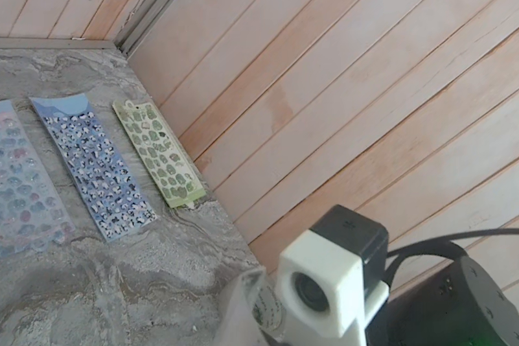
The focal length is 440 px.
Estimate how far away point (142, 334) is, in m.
0.517
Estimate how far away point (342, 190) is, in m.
0.744
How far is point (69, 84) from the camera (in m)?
0.669
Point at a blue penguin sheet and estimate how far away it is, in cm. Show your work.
Pixel: (115, 201)
Edges: (53, 98), (133, 230)
Size in pixels = √((133 - 53)² + (230 - 98)²) = 154 px
Actual size ≈ 21.3 cm
Depth = focal length × actual size / size in pixels = 440 × 21.3 / 154 = 60.9 cm
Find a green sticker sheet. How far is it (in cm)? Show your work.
Pixel: (167, 161)
Edges: (130, 101), (191, 203)
Size in pixels = √((191 - 130)² + (203 - 101)²) = 119 px
Actual size ≈ 19.5 cm
Depth = focal length × actual size / size in pixels = 440 × 19.5 / 119 = 72.1 cm
